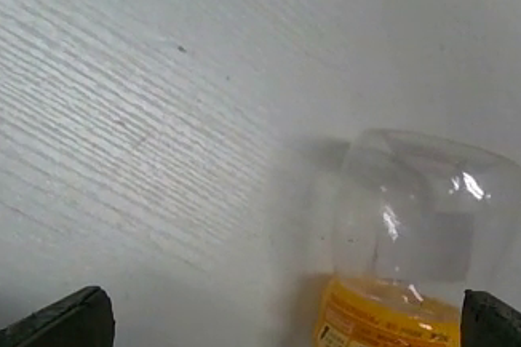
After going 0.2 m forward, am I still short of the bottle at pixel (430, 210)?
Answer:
No
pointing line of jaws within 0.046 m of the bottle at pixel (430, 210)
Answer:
No
